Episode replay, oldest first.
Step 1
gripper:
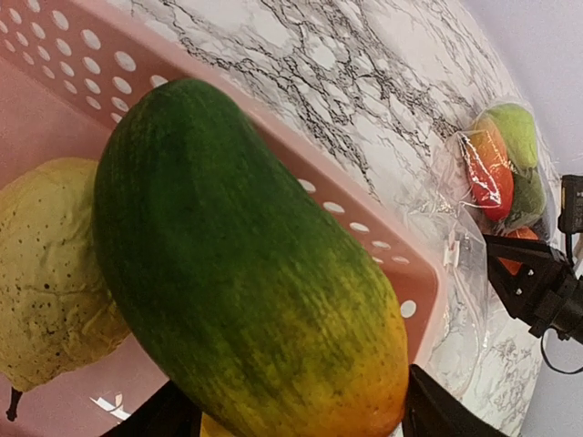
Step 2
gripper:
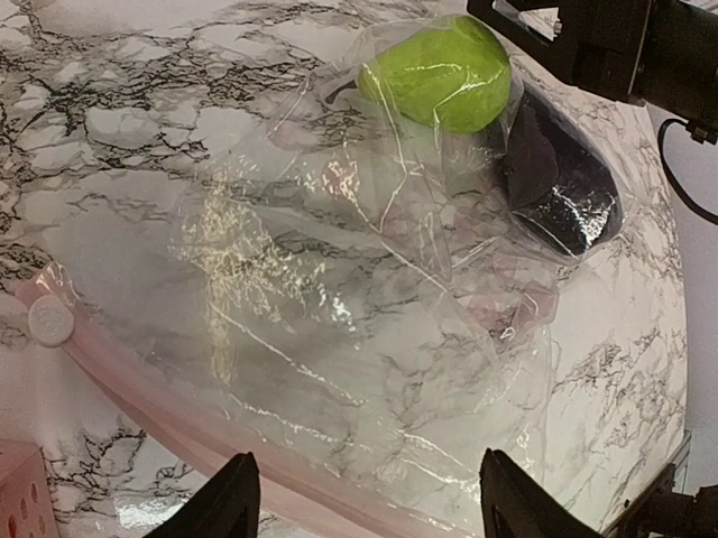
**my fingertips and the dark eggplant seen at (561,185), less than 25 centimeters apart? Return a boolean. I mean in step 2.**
True

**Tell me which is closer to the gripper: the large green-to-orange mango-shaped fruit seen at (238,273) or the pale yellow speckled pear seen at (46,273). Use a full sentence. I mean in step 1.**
The hand is nearer to either the large green-to-orange mango-shaped fruit seen at (238,273) or the pale yellow speckled pear seen at (46,273), and that one is the large green-to-orange mango-shaped fruit.

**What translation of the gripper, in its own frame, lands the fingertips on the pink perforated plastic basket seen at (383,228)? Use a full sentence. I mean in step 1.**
The arm brings its fingertips to the pink perforated plastic basket seen at (383,228) by translating the gripper 3.2 centimeters right, 3.8 centimeters up and 4.2 centimeters forward.

